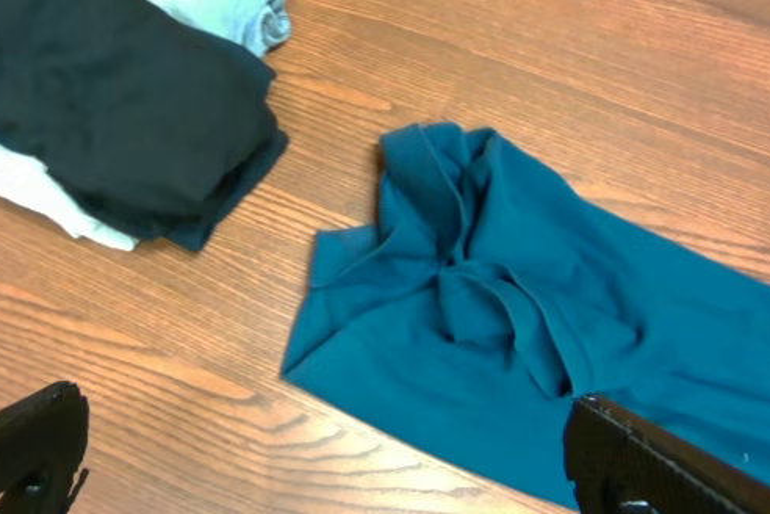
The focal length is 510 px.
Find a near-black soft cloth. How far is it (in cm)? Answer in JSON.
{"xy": [111, 91], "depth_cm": 37.7}
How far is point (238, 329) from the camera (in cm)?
40.6
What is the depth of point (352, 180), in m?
0.452
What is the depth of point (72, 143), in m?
0.368
